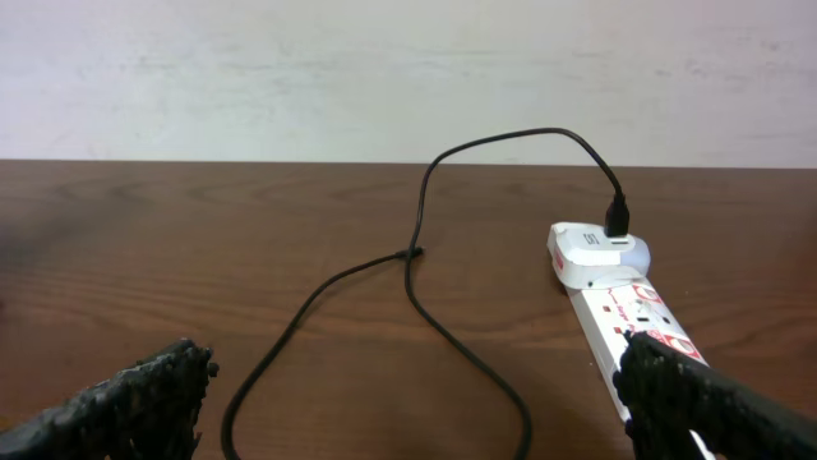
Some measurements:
am i left of the white adapter at (600, 262)
Answer in JSON.
Answer:
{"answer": true}
Work out how far the white adapter at (600, 262) is from the camera's viewpoint. Measure in cm. Answer in JSON.
Answer:
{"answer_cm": 31.6}
